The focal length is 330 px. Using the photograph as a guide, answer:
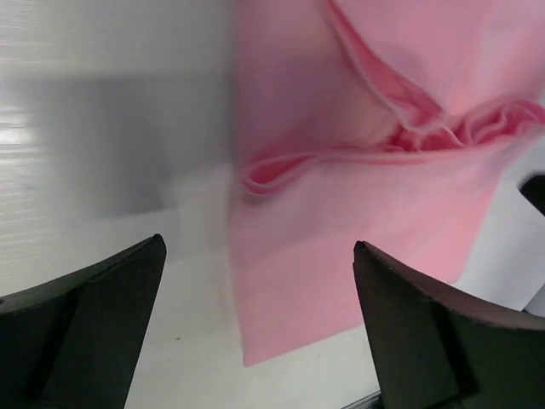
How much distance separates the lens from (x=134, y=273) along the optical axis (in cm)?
11.8

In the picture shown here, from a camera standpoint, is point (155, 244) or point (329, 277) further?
point (329, 277)

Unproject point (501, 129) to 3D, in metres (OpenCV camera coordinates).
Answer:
(0.168, -0.056, 0.240)

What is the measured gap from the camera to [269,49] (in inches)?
5.56

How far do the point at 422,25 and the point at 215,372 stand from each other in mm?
280

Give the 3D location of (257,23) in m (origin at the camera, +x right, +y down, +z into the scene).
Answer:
(-0.005, -0.074, 0.133)

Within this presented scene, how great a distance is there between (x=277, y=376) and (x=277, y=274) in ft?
0.50

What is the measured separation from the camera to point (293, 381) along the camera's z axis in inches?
13.75

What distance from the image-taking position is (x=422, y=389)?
3.19 inches

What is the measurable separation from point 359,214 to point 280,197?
0.07 m

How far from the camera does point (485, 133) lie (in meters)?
0.23

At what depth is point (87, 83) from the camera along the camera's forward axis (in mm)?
121

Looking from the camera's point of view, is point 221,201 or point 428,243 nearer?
point 221,201

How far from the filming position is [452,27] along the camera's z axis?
0.569 feet

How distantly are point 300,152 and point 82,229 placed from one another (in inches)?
4.45

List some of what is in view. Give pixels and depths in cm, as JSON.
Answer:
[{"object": "pink t-shirt", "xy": [358, 196], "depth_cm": 21.9}]

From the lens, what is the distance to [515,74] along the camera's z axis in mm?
215

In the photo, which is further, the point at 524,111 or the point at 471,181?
the point at 471,181
